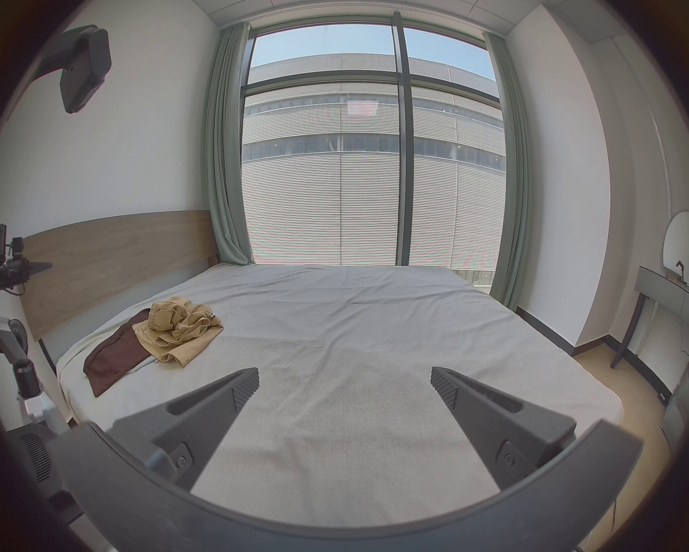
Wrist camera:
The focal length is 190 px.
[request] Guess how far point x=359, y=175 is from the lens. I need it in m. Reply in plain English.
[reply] About 1.40 metres from the camera.
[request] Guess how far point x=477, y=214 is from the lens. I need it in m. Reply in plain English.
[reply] About 1.33 metres from the camera.
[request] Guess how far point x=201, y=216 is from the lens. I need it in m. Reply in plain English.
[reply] About 1.24 metres from the camera.
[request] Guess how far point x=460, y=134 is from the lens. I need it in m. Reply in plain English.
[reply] About 1.16 metres from the camera.
